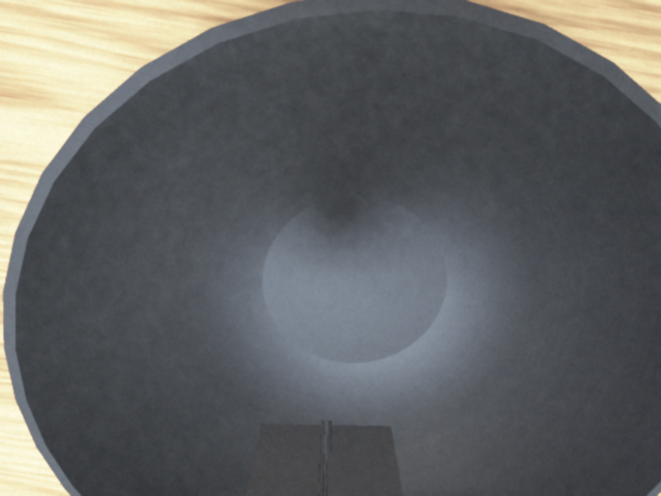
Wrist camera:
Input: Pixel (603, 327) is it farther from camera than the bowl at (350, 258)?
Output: Nope.
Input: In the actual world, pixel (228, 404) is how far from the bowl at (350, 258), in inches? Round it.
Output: 3 in.
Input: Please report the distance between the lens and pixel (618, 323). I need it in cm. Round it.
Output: 14 cm.
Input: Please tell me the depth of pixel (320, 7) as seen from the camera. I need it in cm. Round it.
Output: 8 cm.
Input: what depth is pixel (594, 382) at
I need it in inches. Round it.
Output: 6 in.
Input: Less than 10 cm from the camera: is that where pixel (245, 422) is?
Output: Nope.
